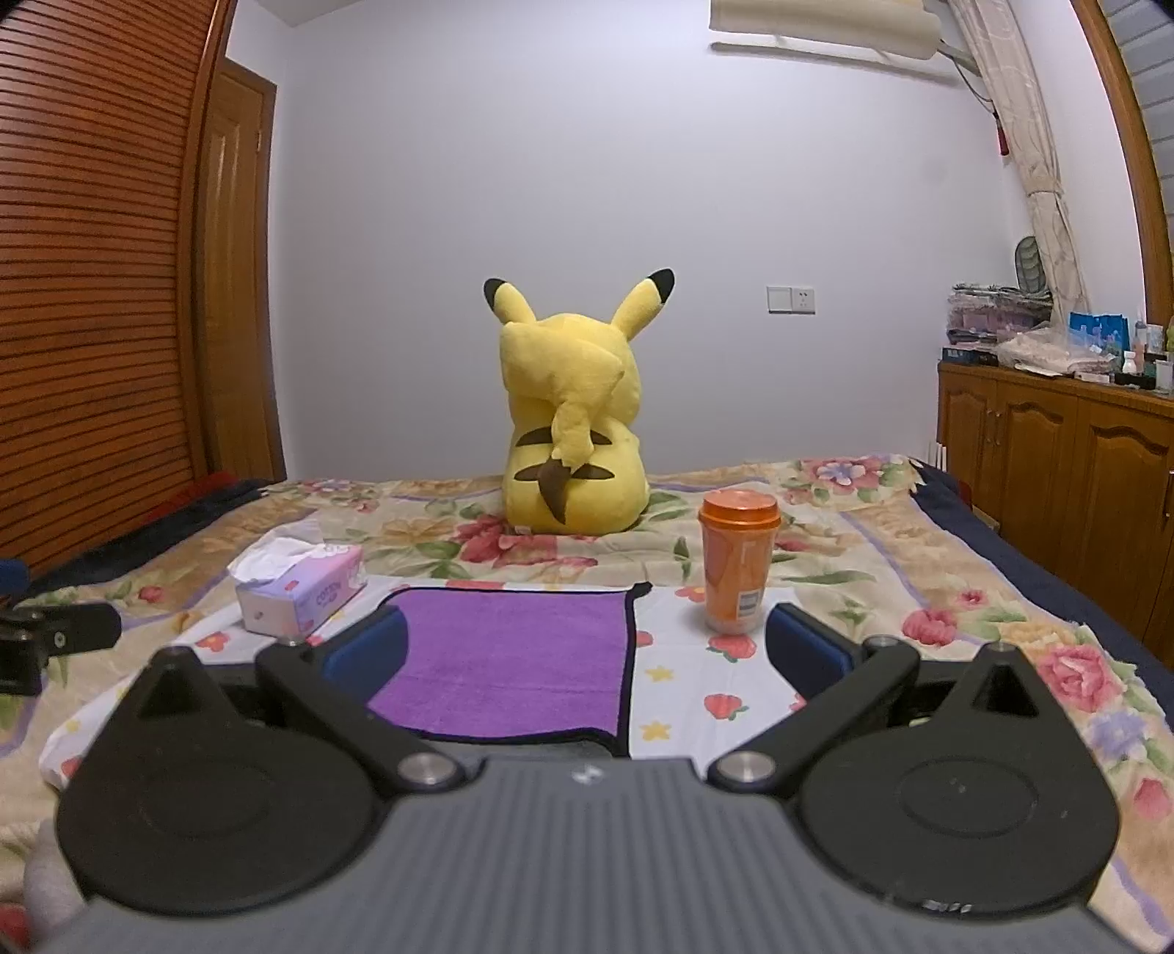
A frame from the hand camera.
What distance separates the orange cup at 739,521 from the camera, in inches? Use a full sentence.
The orange cup at 739,521 lies at roughly 19.1 in from the camera.

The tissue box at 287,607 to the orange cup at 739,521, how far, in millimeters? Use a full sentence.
Going straight from the tissue box at 287,607 to the orange cup at 739,521 covers 462 mm.

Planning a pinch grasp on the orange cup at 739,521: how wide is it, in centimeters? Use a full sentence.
Measured across, the orange cup at 739,521 comes to 6.4 cm.

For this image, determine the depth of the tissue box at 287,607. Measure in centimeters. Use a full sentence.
The tissue box at 287,607 sits 49.1 cm from the camera.

